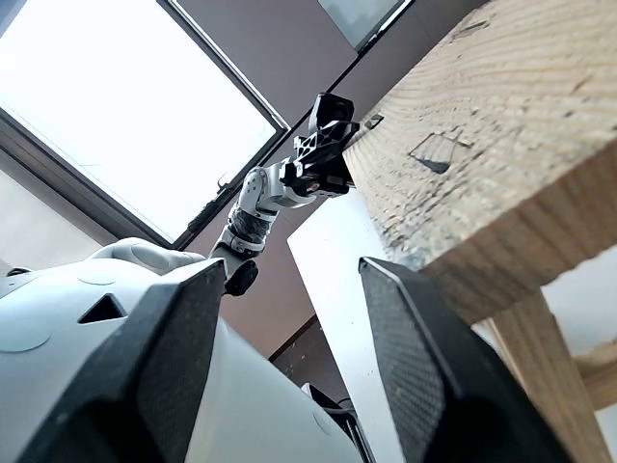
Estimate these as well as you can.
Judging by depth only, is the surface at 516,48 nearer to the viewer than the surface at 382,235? No
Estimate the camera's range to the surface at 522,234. About 0.086 metres.
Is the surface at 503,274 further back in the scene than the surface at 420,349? Yes
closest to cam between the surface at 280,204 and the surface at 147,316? The surface at 147,316, by the look of it.
